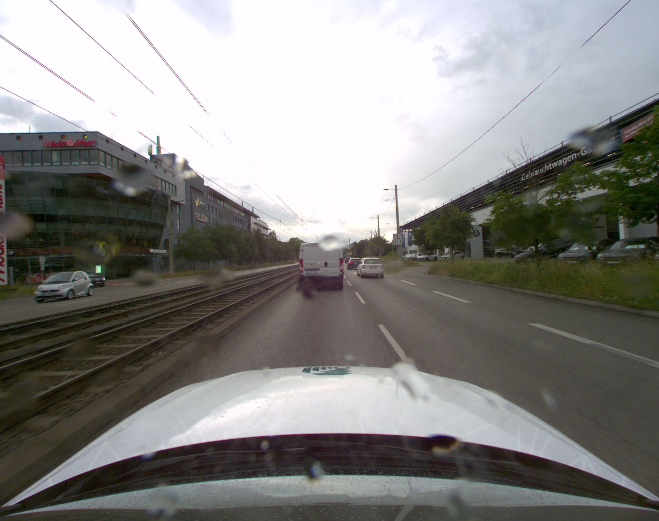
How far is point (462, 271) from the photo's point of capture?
60.2 ft

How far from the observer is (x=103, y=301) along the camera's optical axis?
12.8 metres

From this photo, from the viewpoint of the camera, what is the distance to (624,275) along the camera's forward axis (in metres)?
8.76

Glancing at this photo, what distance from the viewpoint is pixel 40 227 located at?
40.9 meters

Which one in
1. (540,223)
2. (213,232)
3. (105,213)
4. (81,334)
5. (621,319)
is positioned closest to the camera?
(81,334)

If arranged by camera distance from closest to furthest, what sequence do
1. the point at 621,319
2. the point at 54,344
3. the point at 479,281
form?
1. the point at 54,344
2. the point at 621,319
3. the point at 479,281

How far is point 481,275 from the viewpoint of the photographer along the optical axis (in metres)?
16.2

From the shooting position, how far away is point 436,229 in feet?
73.0

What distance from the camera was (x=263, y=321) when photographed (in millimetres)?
6998

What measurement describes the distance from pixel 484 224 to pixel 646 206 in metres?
10.1

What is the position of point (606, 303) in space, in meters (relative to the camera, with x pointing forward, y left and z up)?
(8.46, -7.76, -1.18)

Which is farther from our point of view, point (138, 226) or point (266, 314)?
point (138, 226)

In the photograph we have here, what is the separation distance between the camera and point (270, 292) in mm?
12511

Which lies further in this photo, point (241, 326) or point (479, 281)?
point (479, 281)

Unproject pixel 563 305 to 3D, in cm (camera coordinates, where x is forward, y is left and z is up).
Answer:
(869, -677, -129)

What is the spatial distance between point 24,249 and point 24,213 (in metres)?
5.17

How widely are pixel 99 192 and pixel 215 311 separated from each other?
4802 centimetres

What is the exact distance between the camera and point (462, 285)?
14850 mm

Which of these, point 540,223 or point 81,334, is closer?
point 81,334

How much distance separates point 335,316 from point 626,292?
8.26 meters

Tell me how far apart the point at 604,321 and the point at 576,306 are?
86.1 inches

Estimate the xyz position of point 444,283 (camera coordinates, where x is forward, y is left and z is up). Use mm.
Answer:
(16112, -6244, -1203)

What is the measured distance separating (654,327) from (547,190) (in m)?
8.87
